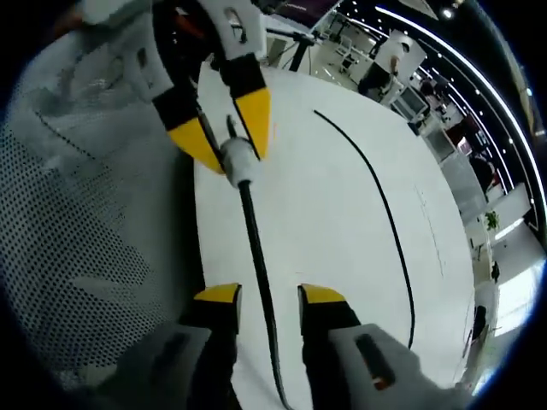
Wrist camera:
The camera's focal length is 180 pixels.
Q1. Seen from the camera, which is farther off, the spot at 338,147 or the spot at 318,105?
A1. The spot at 318,105.

Q2. What's the length of the vector from the spot at 407,110 to the spot at 397,79?
A2. 1083 millimeters.

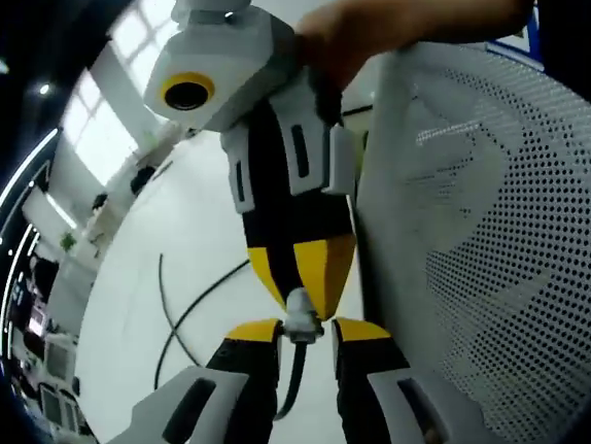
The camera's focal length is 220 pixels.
Q3. Seen from the camera, which is farther off, the spot at 187,282 or the spot at 145,201?
A3. The spot at 145,201.

Q4. What's the length of the vector from the spot at 187,282 to the spot at 266,331?
A4. 346 millimeters.

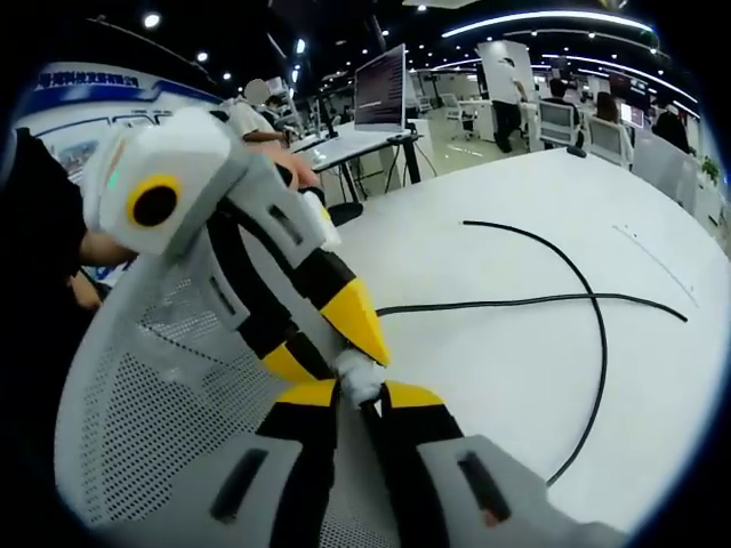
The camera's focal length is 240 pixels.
Q5. Seen from the camera, which is farther off, the spot at 505,96 or the spot at 431,388?
A5. The spot at 505,96.

Q6. What's the length of the vector from the spot at 443,220 to the spot at 287,230?
A6. 387 millimeters.

